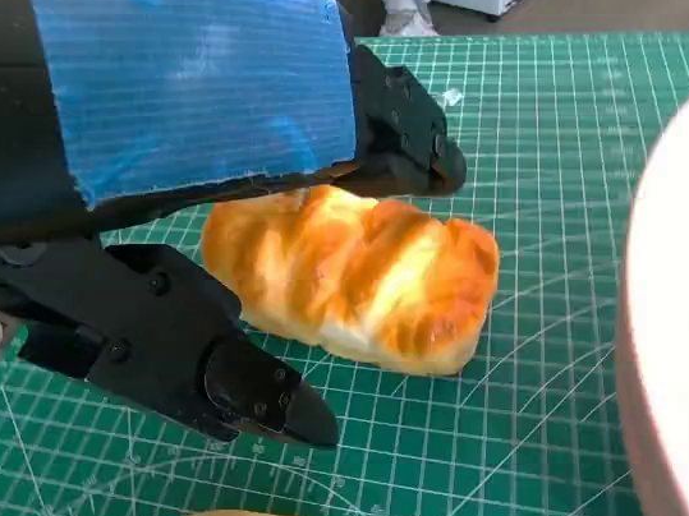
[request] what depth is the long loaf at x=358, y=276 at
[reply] 6.7 inches
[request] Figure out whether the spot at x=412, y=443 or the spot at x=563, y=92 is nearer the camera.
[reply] The spot at x=412, y=443
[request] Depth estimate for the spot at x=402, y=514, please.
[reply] 6.5 inches
